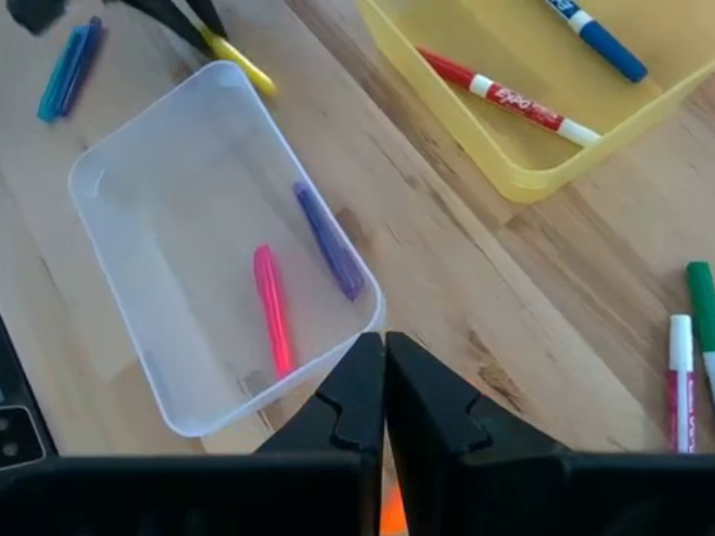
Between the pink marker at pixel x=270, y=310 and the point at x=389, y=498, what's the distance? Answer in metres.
0.128 metres.
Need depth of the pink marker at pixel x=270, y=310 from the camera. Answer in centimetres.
29.8 centimetres.
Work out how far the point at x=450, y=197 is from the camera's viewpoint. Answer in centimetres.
30.2 centimetres.
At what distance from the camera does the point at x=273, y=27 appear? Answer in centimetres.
36.1 centimetres.
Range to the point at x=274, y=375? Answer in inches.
11.7 inches.
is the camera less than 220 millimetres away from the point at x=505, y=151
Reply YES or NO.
NO.
